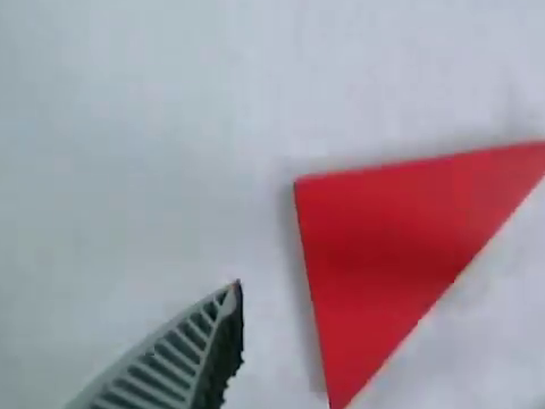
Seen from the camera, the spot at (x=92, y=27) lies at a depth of 5.4 inches.
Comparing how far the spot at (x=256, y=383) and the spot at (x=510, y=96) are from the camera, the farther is the spot at (x=256, y=383).
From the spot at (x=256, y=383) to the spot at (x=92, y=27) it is 4.5 inches.
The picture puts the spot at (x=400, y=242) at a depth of 5.7 inches.
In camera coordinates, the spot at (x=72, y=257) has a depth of 6.0 inches.
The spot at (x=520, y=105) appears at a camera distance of 5.5 inches.
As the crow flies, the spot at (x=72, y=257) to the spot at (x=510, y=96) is 5.2 inches.
